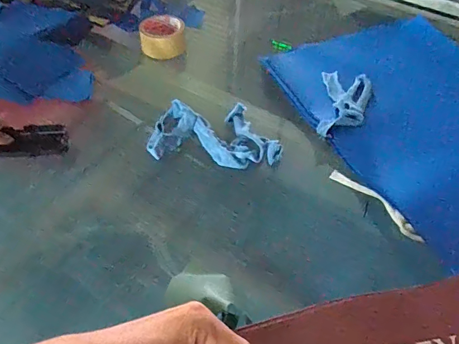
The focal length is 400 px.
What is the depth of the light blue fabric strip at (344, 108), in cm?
71.1
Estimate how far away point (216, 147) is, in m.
0.665
